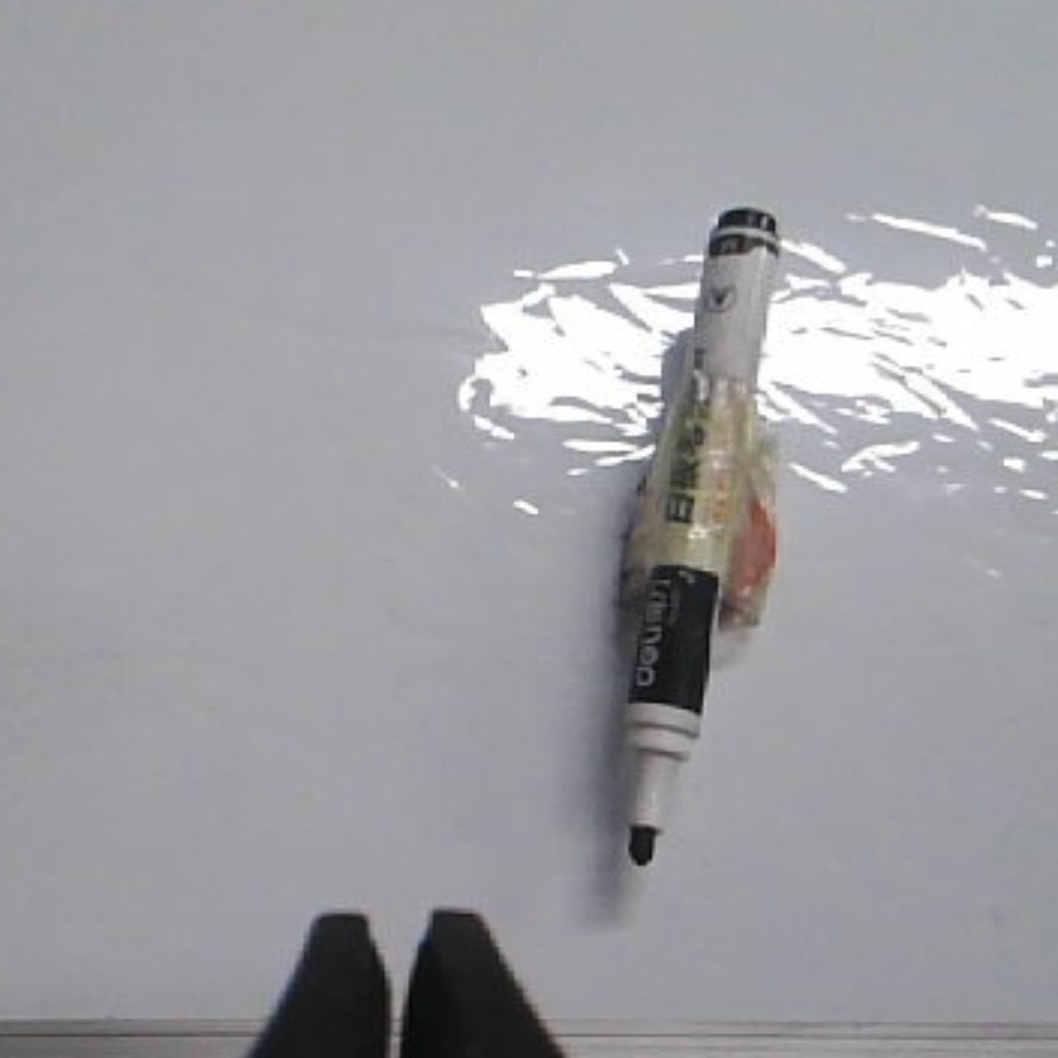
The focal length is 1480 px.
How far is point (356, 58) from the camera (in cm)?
35.6
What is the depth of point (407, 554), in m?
0.313
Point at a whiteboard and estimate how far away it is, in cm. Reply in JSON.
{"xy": [43, 401], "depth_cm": 32.5}
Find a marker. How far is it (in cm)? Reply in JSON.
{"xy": [704, 530], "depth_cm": 28.8}
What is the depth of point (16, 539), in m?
0.314
